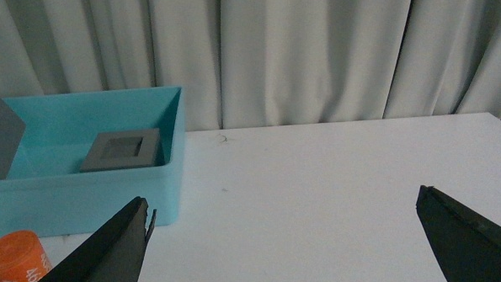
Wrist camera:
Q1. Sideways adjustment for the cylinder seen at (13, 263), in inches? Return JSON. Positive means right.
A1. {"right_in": -8.4}

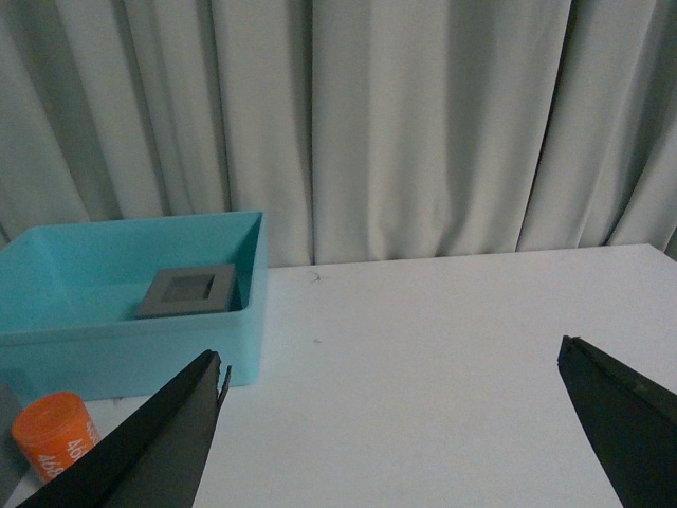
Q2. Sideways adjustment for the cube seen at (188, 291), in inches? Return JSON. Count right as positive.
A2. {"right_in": -6.7}

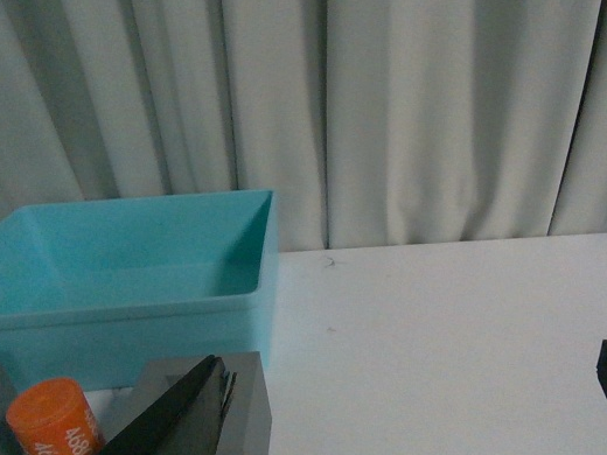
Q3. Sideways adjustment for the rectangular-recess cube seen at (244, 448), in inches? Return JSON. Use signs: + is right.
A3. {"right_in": -3.1}

